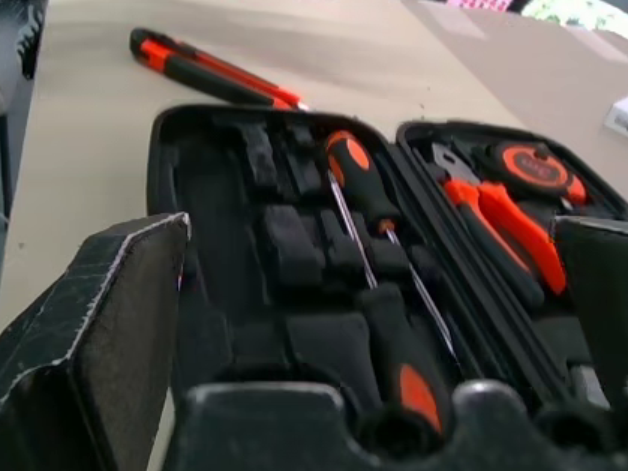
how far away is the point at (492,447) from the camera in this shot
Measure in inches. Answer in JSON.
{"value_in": 1.8}
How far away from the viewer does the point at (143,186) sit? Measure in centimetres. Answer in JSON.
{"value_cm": 31.8}
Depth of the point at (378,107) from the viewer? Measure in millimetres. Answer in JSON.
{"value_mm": 467}
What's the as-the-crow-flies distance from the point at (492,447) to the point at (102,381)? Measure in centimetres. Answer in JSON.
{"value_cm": 4.1}
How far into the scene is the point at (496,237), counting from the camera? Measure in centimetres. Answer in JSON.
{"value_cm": 30.2}
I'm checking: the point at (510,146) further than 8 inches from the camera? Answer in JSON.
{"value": true}
